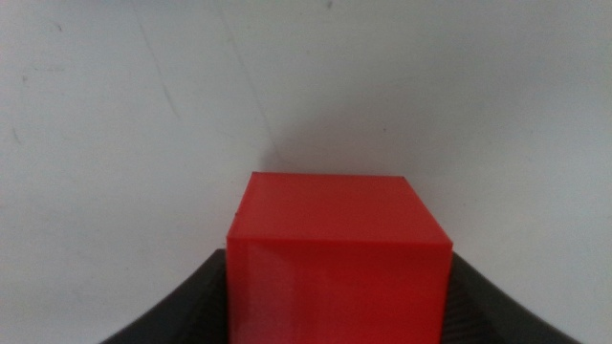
Does the spot at (80, 75) sit beyond the 6cm mark from the camera? (yes/no)
yes
How far off is the spot at (338, 197) from whoever took this picture? Answer in cm.
11.7cm
please estimate depth for the spot at (409, 53)
Answer in cm.
13.1cm
Straight-line distance, the spot at (142, 46) to the spot at (486, 237)? Answer in cm.
12.4cm
